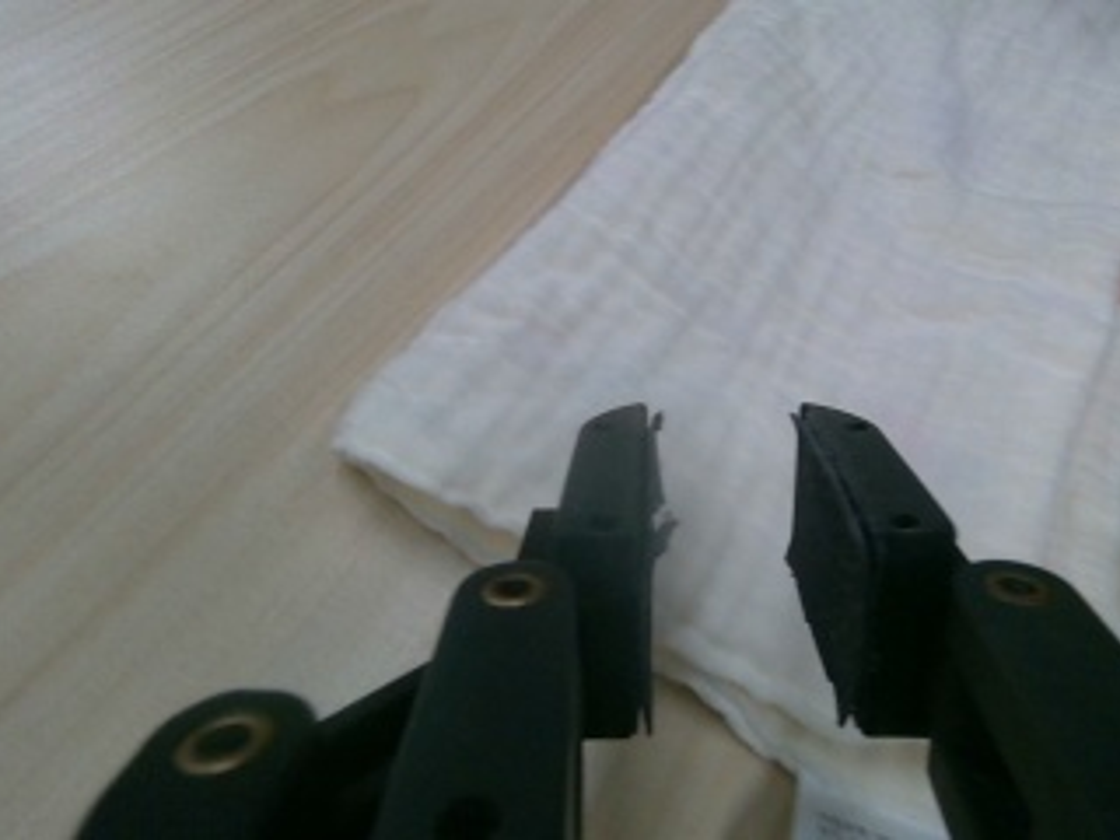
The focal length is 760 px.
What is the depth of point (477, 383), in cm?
15.7
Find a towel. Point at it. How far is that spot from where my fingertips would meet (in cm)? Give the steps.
Where the fingertips would meet: at (716, 470), depth ≈ 11.4 cm
Towel: at (869, 229), depth ≈ 19.5 cm
Forward = object depth - fingertip depth = 19.5 - 11.4 = 8.1 cm
Right of the fingertips ≈ 4.6 cm
Down from the fingertips ≈ -5.7 cm
Straight-line distance = √(forward² + right² + down²) = √(8.1² + 4.6² + (-5.7)²) = 10.9 cm
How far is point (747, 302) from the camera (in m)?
0.18
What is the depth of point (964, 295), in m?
0.19
